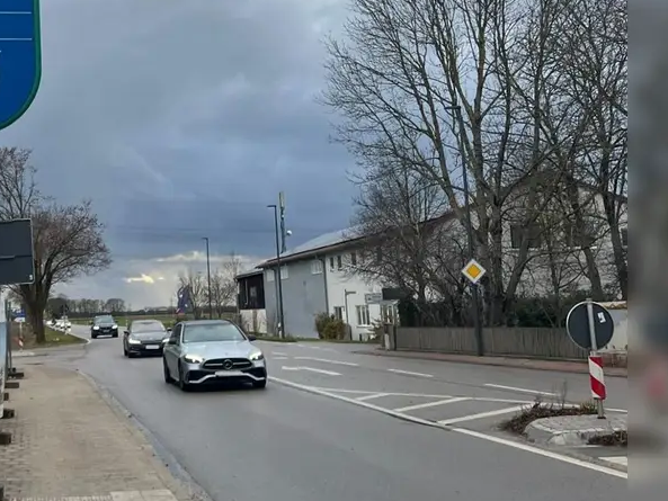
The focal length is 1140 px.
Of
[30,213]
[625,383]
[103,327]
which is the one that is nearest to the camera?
[625,383]

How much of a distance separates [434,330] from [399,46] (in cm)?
1123

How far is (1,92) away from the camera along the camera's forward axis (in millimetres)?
3551

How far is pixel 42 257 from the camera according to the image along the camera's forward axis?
207ft

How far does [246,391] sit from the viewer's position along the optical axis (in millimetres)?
21849

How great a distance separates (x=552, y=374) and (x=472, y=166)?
37.7 feet

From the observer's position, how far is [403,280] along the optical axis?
44.6 metres

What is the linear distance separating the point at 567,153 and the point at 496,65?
2342 cm

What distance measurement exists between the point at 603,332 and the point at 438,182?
24950 millimetres

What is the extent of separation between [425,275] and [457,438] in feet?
91.5

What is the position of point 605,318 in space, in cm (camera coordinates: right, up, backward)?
(264, -64, -1219)

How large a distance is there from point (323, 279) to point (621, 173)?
78.3m

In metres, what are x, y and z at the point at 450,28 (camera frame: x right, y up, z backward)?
(3.40, 6.64, -34.95)

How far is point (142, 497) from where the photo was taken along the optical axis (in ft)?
32.8

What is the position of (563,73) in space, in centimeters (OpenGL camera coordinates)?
(84, 67, -446)

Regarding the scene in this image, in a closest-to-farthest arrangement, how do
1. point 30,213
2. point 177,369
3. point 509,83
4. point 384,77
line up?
point 177,369 < point 509,83 < point 384,77 < point 30,213

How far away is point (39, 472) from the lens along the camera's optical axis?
11.6 m

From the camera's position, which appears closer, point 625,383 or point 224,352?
point 625,383

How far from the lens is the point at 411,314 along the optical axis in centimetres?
4593

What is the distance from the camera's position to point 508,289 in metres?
36.6

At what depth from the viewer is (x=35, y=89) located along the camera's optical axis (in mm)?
3536

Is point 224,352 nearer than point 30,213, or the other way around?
point 224,352
